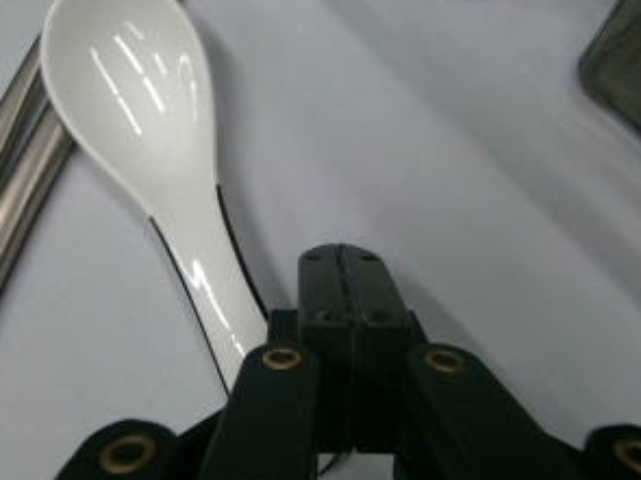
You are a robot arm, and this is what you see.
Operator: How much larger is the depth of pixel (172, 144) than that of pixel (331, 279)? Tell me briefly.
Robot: 4.3 centimetres behind.
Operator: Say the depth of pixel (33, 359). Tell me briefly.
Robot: Approximately 11.3 centimetres.
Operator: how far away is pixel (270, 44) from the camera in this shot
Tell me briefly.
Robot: 13.9 centimetres, roughly.
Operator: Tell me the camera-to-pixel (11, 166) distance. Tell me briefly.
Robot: 13.0 centimetres from the camera.
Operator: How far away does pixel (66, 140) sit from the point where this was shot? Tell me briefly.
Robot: Approximately 12.9 centimetres.
